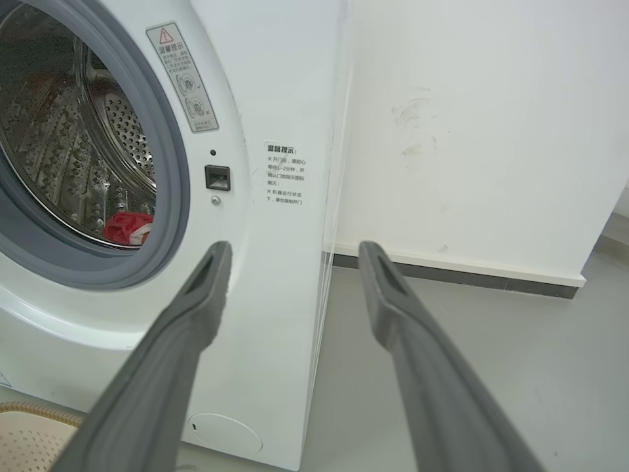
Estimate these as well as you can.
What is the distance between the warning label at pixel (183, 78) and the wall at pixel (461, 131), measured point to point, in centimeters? 71.2 centimeters
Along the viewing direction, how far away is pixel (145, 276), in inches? 14.1 inches
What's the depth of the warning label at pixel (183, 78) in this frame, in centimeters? 24.5 centimeters
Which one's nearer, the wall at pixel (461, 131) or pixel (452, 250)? the wall at pixel (461, 131)
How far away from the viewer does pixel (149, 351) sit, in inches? 2.7 inches
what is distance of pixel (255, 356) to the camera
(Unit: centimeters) 36.5 centimeters
